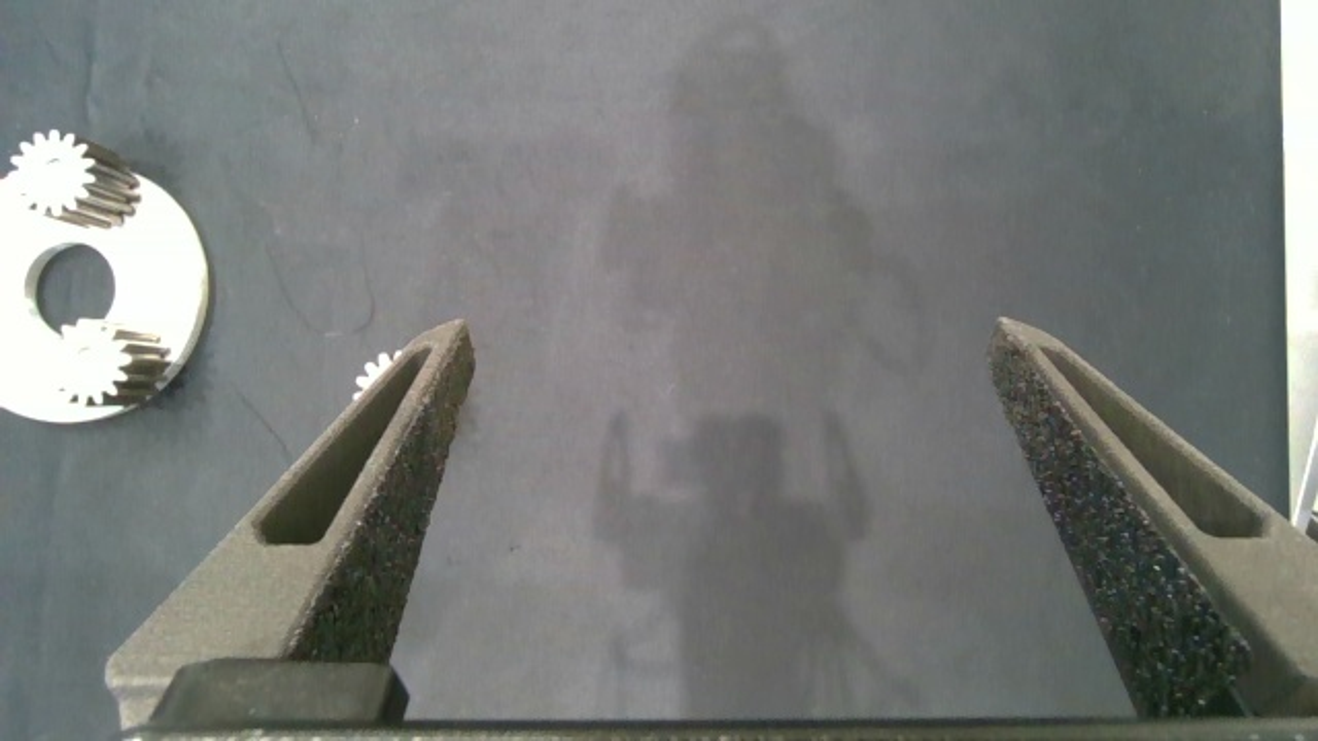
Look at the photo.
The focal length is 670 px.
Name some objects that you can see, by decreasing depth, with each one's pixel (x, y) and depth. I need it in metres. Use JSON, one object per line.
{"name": "white ring plate", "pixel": [157, 262], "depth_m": 0.349}
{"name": "small white gear", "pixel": [52, 173], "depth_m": 0.324}
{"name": "small white gear", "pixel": [103, 363], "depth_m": 0.318}

